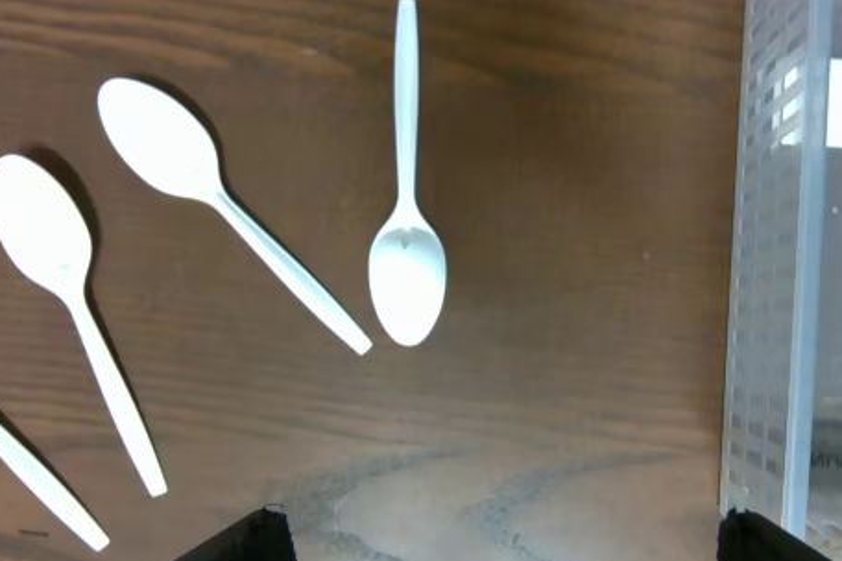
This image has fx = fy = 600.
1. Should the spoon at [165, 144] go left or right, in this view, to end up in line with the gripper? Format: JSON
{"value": "right"}
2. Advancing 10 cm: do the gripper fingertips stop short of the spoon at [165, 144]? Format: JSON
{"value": true}
